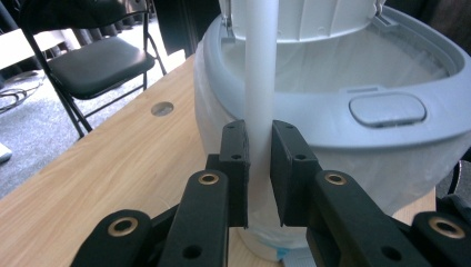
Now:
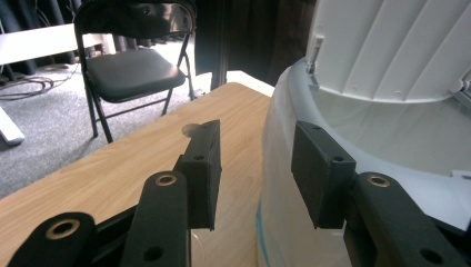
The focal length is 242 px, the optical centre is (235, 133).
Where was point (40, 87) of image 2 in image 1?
[14, 99]
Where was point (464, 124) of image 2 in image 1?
[385, 46]
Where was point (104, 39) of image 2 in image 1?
[65, 36]
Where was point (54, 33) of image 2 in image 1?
[10, 40]
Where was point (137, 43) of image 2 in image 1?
[102, 34]
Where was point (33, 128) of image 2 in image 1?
[18, 141]
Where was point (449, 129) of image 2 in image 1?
[375, 55]
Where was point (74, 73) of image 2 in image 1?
[45, 78]
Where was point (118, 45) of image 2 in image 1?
[82, 39]
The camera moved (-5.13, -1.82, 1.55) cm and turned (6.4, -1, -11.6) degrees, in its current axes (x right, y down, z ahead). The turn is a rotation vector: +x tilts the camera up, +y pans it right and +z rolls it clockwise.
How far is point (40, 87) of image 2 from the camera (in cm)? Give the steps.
Same point in image 1: (14, 99)
Lens distortion: small
With the camera's turn undone = (14, 99) rotated by (-6.4, 1, 11.6) degrees = (34, 85)
Parallax in x = 34 - 40 = -6 px, too small to triangulate
Depth ~ 158.8 cm
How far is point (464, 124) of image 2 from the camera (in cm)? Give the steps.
Same point in image 1: (385, 46)
Lens distortion: small
With the camera's turn undone = (385, 46) rotated by (-6.4, 1, 11.6) degrees = (398, 106)
Parallax in x = 398 - 464 = -66 px
Pixels from centre = 398 - 235 = 163 px
Depth = (focal length * move right - pixels from centre * move ahead) / parallax = (242 * (-5.13) - 163 * 1.55) / (-66) = (-1241.46 - 252.65) / (-66) = -1494.11 / (-66) = 22.6 cm
